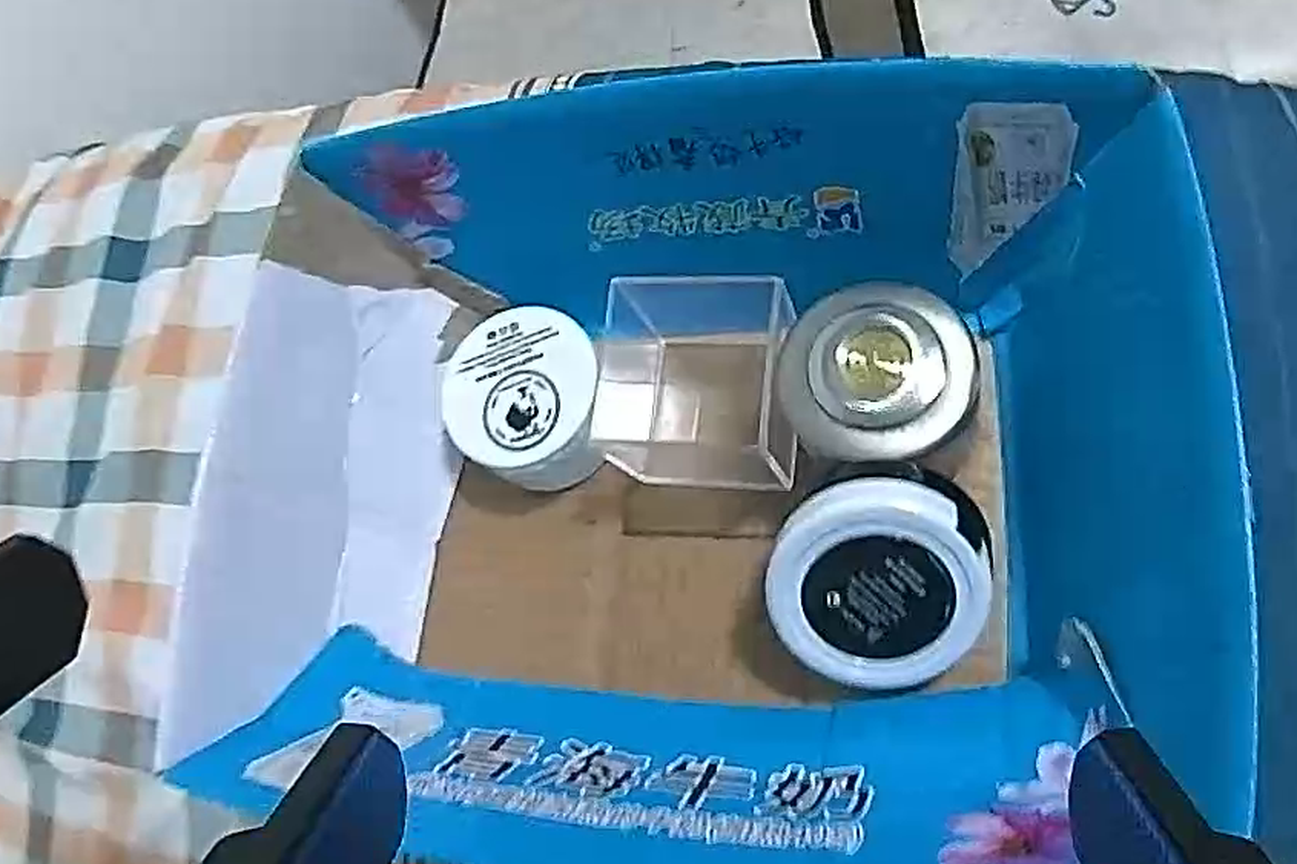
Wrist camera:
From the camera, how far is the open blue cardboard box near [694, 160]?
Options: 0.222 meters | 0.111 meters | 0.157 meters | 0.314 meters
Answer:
0.314 meters
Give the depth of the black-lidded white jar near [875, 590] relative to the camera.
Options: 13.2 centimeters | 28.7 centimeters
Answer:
28.7 centimeters
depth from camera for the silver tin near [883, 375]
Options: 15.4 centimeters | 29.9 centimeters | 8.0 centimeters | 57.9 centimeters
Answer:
29.9 centimeters
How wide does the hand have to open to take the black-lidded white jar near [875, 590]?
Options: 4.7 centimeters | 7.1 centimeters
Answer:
7.1 centimeters
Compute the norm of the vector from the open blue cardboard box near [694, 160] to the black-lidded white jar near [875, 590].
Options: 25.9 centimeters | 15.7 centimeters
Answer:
15.7 centimeters
